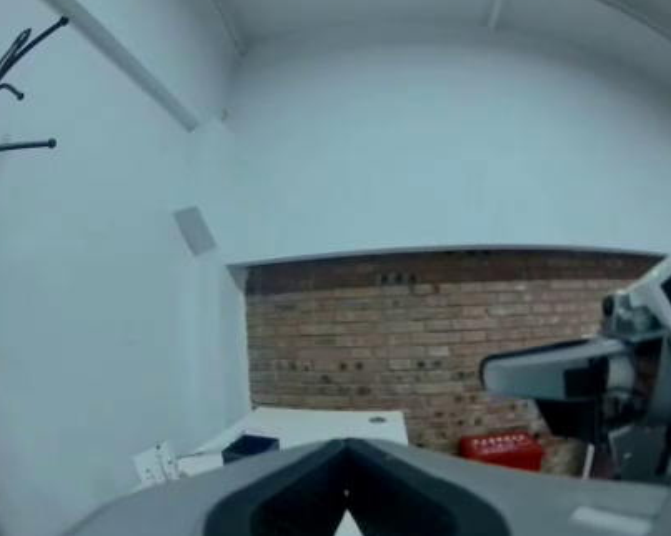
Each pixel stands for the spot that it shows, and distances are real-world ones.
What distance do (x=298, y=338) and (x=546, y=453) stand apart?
141.4cm

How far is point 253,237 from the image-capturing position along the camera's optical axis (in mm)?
1139

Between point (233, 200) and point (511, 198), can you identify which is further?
point (233, 200)

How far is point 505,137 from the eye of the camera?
1.056 meters

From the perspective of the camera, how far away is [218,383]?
95.7cm

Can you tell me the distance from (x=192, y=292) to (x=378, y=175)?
993mm

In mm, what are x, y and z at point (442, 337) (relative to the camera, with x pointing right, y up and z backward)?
(485, -302, -1047)

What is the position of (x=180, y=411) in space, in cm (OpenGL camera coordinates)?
(-66.3, -58.3, -83.9)

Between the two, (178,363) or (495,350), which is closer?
(178,363)

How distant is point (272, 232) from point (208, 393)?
78.7 centimetres

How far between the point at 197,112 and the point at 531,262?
179.9 cm

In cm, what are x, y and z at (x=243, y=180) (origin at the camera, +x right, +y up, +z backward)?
(-45.4, 44.9, -122.0)

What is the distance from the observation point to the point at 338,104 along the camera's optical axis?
48.60 inches

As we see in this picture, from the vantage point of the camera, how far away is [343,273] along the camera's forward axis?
3.910ft

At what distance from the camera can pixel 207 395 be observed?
950 millimetres

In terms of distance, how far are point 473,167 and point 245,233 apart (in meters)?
1.085

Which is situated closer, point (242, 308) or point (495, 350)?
point (495, 350)

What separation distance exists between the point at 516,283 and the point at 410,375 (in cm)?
67.5

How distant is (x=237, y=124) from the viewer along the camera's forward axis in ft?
4.348

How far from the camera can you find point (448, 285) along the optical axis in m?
1.097

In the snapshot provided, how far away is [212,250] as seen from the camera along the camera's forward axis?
110.8 centimetres
